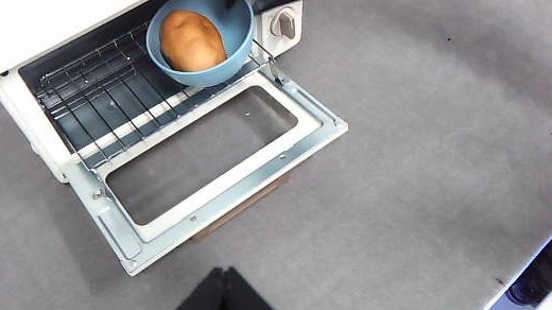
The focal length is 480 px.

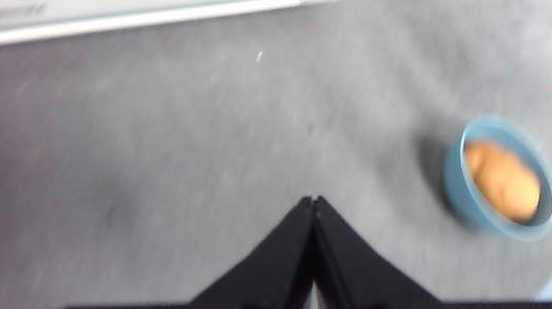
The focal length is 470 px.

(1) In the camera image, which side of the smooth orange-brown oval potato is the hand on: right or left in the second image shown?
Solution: Left
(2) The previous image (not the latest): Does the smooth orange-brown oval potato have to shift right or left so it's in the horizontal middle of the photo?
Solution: Right
